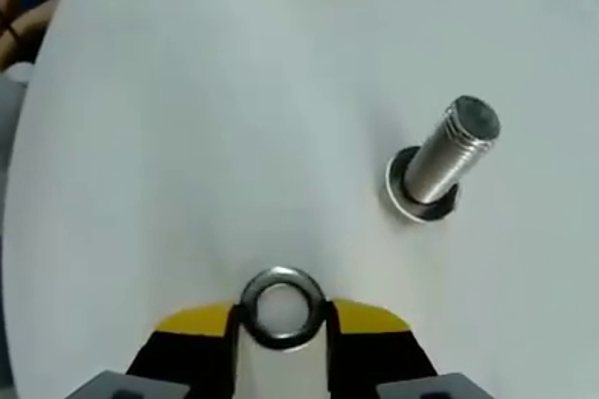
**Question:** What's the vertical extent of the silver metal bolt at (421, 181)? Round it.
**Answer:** It stands 7 centimeters high.

